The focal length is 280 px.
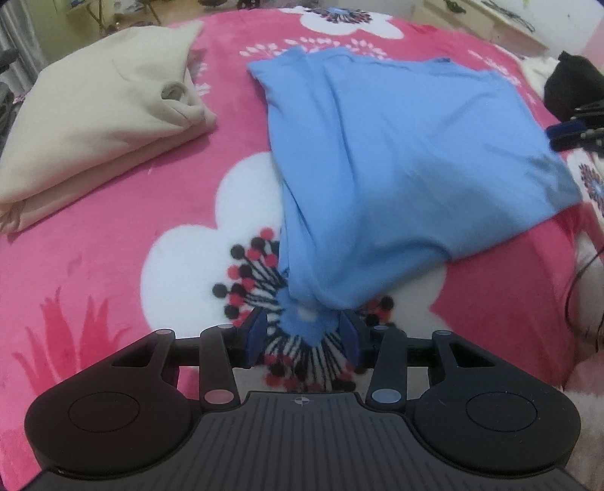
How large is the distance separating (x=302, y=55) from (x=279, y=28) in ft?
0.407

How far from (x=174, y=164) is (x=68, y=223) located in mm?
114

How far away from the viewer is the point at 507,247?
228 millimetres

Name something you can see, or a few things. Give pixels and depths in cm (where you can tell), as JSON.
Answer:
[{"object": "thin dark cable", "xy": [567, 309]}, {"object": "pink flowered blanket", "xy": [94, 272], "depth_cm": 17.3}, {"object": "folded beige garment", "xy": [94, 121], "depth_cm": 16.6}, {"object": "light blue garment", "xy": [396, 159], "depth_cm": 23.8}]

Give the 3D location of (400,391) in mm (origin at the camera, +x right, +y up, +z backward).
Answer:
(24, -36, -62)

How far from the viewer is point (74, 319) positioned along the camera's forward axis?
0.510 feet

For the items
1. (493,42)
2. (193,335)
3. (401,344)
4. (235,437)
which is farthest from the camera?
(493,42)

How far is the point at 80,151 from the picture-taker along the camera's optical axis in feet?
0.541

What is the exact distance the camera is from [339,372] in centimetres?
17.3

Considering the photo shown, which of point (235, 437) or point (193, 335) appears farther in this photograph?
point (193, 335)

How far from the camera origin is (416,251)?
20.7 cm

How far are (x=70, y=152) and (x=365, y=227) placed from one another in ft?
0.815

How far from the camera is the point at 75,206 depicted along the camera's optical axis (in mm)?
192

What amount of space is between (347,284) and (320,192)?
0.243 feet

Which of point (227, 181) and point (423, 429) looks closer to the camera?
point (423, 429)

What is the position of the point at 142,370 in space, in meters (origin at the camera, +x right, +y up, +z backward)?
(-0.045, -0.034, -0.064)

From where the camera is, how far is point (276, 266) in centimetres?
19.8

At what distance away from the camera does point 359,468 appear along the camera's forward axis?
0.130 feet
